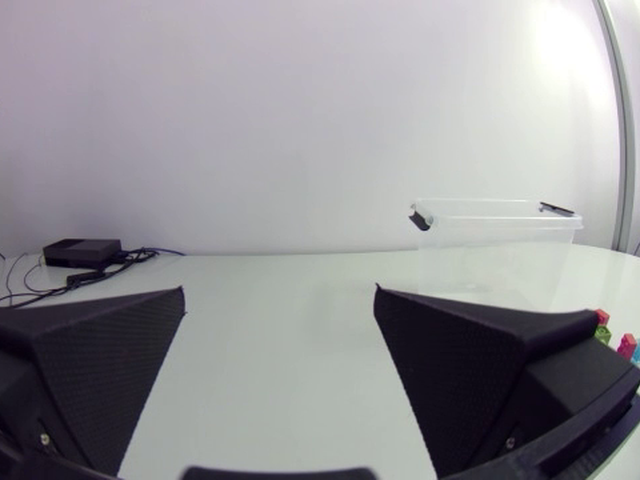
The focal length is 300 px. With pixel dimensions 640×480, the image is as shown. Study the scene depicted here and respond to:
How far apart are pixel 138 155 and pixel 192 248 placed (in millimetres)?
313

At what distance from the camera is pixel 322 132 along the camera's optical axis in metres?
0.73

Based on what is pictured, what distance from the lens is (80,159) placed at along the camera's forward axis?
27.12 inches

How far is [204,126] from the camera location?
705 mm

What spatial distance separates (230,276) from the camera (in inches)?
25.39

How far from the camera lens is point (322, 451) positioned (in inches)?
9.16

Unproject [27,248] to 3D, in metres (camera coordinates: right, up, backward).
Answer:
(-1.099, -0.062, -0.746)

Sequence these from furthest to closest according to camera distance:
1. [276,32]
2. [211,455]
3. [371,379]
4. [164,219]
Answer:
[164,219]
[276,32]
[371,379]
[211,455]

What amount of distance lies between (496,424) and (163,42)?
3.087 ft

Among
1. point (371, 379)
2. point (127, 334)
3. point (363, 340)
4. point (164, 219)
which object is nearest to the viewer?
point (127, 334)

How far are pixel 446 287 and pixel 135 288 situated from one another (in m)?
0.59

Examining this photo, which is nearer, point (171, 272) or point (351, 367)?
point (351, 367)

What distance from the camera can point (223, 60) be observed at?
2.162ft

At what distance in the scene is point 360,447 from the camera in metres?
0.24

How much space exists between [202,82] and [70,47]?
0.54 metres

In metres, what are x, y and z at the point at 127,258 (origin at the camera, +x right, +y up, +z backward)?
(-0.526, -0.059, -0.711)

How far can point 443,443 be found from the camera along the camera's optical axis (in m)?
0.06

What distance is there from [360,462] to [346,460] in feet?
0.04

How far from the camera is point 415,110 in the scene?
0.73m

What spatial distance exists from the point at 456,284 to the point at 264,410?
295mm

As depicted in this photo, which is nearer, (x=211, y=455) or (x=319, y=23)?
(x=211, y=455)

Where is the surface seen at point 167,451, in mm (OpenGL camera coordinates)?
(-133, -205, -207)

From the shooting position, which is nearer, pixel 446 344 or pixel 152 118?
pixel 446 344
